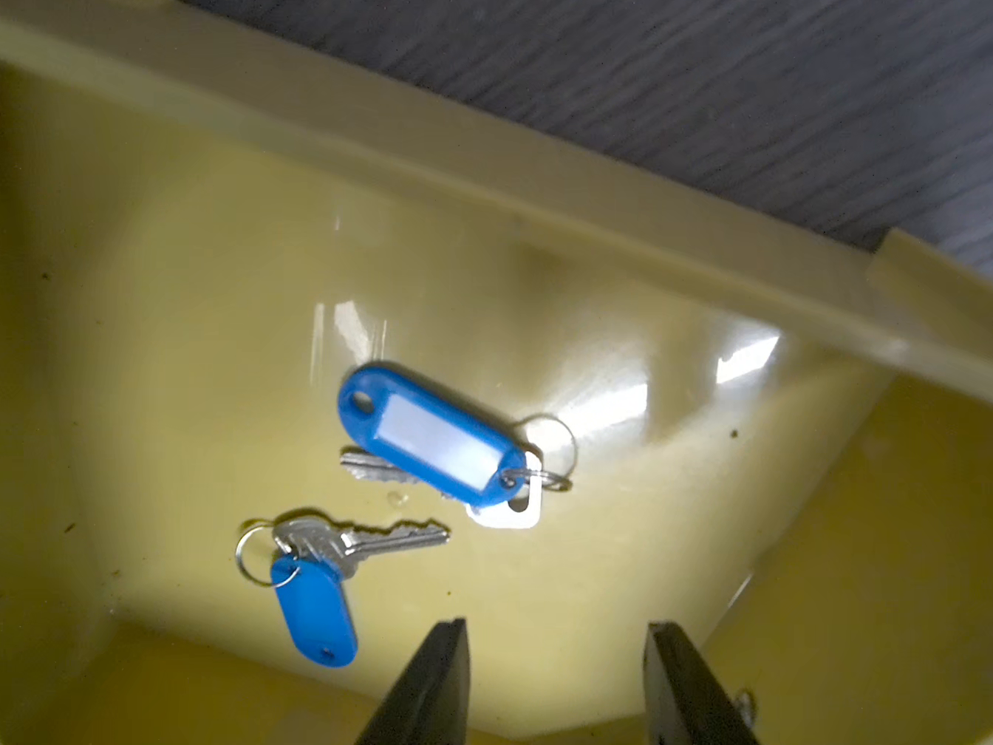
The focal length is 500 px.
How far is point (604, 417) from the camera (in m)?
0.116
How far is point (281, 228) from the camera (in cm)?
10.6
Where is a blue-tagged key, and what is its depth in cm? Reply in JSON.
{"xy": [396, 418], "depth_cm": 12.1}
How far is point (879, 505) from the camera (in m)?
0.095
